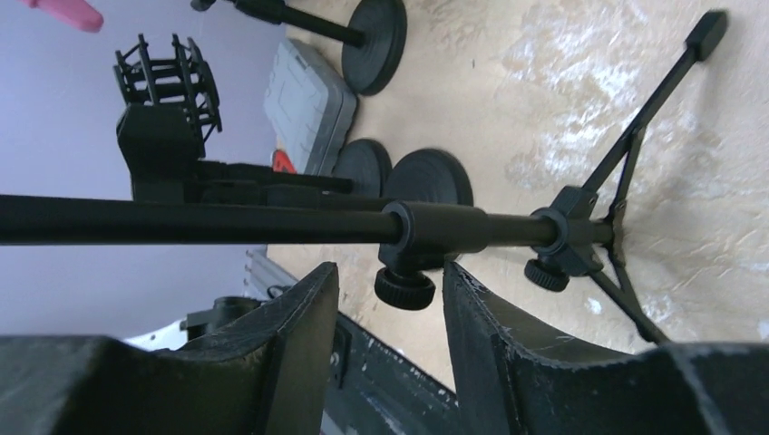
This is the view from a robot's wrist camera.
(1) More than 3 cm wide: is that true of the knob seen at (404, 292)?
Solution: No
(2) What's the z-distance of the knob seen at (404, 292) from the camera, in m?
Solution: The knob seen at (404, 292) is at a depth of 0.147 m.
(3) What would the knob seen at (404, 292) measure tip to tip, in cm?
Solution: The longest measurement of the knob seen at (404, 292) is around 2.3 cm.
